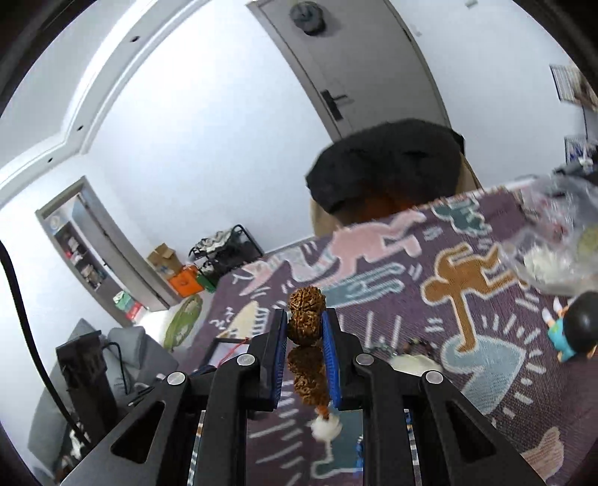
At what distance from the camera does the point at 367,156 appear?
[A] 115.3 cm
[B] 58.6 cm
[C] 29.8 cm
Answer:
B
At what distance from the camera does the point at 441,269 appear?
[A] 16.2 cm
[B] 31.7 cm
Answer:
B
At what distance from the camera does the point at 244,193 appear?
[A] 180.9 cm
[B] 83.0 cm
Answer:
A
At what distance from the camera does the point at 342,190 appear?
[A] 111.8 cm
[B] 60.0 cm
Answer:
B
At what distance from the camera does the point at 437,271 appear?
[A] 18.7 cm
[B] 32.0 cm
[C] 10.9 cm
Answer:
B
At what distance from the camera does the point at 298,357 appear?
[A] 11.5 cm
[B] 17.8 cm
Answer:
A
